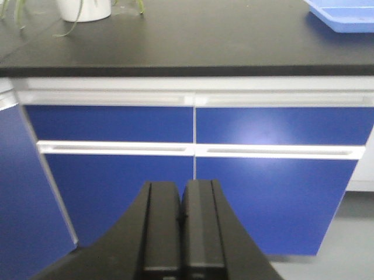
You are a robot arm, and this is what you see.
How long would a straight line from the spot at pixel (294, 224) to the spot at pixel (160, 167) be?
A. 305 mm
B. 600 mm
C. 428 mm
C
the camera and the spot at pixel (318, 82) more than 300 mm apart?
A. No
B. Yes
B
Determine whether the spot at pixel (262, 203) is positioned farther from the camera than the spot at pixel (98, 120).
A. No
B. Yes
B
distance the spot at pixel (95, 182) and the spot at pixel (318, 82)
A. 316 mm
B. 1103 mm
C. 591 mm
C
